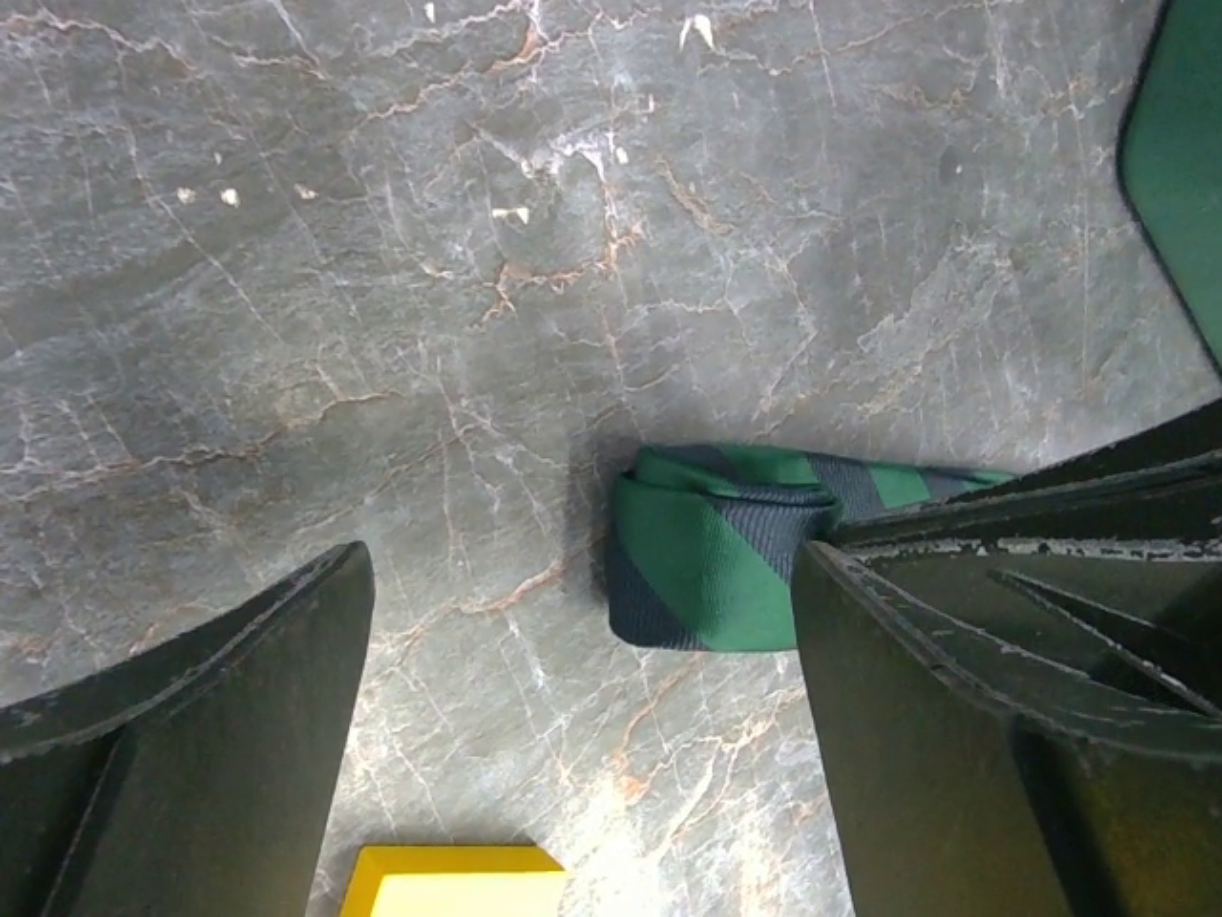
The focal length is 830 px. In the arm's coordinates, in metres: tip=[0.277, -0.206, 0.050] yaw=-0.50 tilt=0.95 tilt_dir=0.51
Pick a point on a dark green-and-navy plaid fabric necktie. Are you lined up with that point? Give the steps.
Dark green-and-navy plaid fabric necktie: pixel (722, 507)
Going straight down, the gripper lands at: (468, 527)
Offset right in the image ≈ 0.045 m
Offset up in the image ≈ 0.004 m
Image right, in the arm's axes = (cos(yaw), sin(yaw)) = (cos(-0.50), sin(-0.50)) = (0.878, -0.479)
Image up, in the arm's axes = (-sin(yaw), cos(yaw)) = (0.479, 0.878)
Move = offset right · image right + offset up · image up = 0.045 · (0.878, -0.479) + 0.004 · (0.479, 0.878) = (0.041, -0.018) m
New position = tip + move = (0.277, -0.206) + (0.041, -0.018) = (0.318, -0.224) m
Length of the move = √(0.041² + (-0.018)²) = 0.045 m
Lined up (within 0.02 m)? 0.045 ≥ 0.02, so no
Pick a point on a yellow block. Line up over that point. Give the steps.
Yellow block: pixel (413, 879)
Going straight down, the gripper lands at: (468, 527)
Offset right in the image ≈ -0.020 m
Offset up in the image ≈ -0.071 m
Image right, in the arm's axes = (cos(yaw), sin(yaw)) = (cos(-0.50), sin(-0.50)) = (0.878, -0.479)
Image up, in the arm's axes = (-sin(yaw), cos(yaw)) = (0.479, 0.878)
Move = offset right · image right + offset up · image up = -0.020 · (0.878, -0.479) + (-0.071) · (0.479, 0.878) = (-0.052, -0.053) m
New position = tip + move = (0.277, -0.206) + (-0.052, -0.053) = (0.225, -0.259) m
Length of the move = √((-0.052)² + (-0.053)²) = 0.074 m
Lined up already (within 0.02 m)? 0.074 ≥ 0.02, so no
